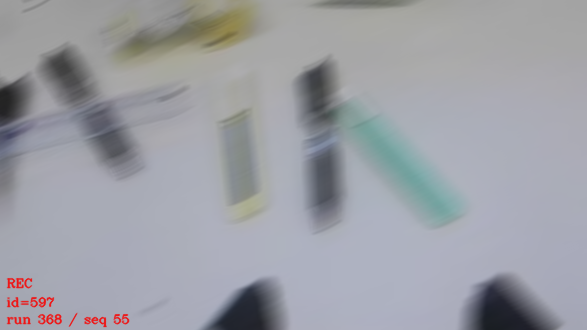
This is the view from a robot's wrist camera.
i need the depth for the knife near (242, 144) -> around 427 mm
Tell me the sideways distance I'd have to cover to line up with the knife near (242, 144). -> left 78 mm
